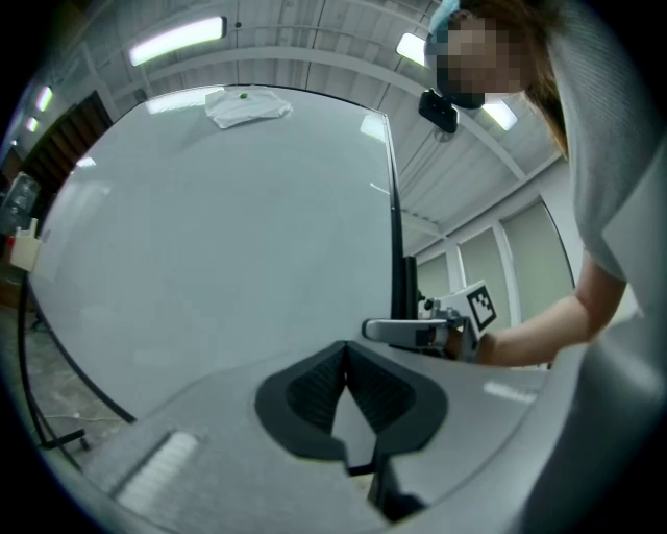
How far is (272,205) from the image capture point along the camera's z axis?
0.606ft

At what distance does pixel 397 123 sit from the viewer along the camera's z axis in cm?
116.1

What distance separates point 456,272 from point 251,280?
9.624 ft

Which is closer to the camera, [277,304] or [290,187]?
[277,304]

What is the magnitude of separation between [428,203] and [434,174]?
546 millimetres

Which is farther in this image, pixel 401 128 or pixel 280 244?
pixel 401 128

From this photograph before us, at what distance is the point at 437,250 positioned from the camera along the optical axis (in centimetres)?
272.7

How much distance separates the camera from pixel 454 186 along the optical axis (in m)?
1.68

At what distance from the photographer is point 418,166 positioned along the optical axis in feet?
5.12

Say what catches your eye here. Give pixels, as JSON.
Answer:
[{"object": "white cloth", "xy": [245, 104]}]

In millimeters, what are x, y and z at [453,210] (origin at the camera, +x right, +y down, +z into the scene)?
(1843, -846, 2081)

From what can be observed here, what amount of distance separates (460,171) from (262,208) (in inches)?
90.56

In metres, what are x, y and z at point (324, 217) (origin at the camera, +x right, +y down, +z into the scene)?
(-0.018, -0.066, 0.218)

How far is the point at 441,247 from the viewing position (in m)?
2.63

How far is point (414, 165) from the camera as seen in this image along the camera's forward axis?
5.139 feet

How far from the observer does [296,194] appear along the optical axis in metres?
0.20

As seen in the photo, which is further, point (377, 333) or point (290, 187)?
point (290, 187)

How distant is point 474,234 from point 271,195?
2891 mm
